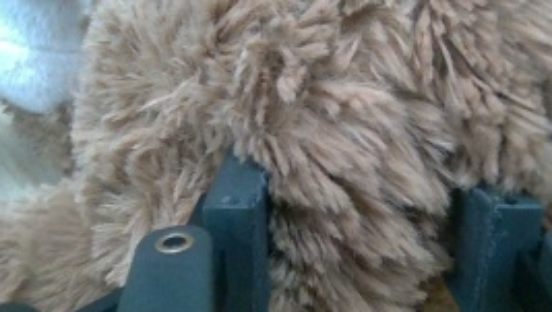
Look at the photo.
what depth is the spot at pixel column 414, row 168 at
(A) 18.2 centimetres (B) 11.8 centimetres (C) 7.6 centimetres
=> (C) 7.6 centimetres
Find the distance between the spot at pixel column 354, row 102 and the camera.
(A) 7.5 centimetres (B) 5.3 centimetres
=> (A) 7.5 centimetres
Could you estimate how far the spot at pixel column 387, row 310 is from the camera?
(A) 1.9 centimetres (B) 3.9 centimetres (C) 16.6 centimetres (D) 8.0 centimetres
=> (D) 8.0 centimetres
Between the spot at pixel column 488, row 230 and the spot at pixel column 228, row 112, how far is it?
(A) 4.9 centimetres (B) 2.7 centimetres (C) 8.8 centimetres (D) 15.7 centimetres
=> (A) 4.9 centimetres
